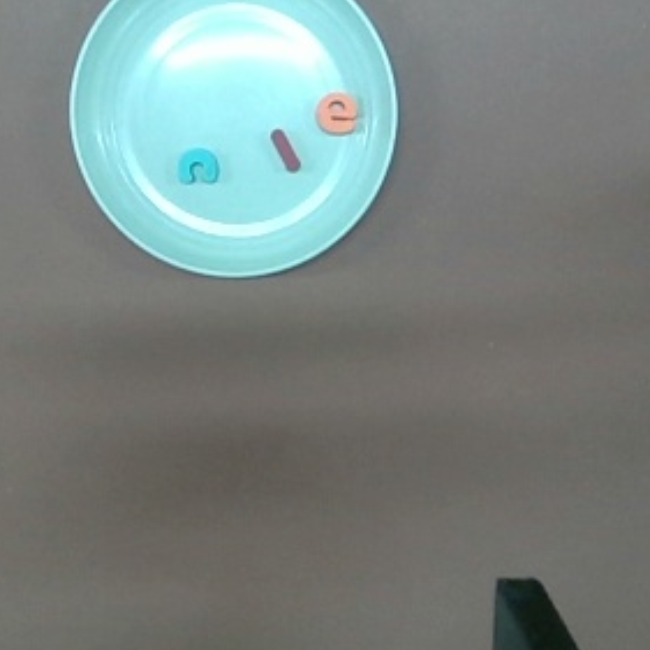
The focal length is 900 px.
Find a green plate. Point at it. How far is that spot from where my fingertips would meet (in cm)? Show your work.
Where the fingertips would meet: at (233, 598), depth ~ 16.4 cm
Green plate: at (216, 42), depth ~ 55.2 cm
Forward = object depth - fingertip depth = 55.2 - 16.4 = 38.8 cm
Right of the fingertips ~ -3.5 cm
Down from the fingertips ~ -19.6 cm
Total distance = sqrt(forward**2 + right**2 + down**2) = sqrt(38.8**2 + (-3.5)**2 + (-19.6)**2) = 43.6 cm
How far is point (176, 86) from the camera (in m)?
0.557
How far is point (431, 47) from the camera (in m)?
0.559
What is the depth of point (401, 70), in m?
0.561
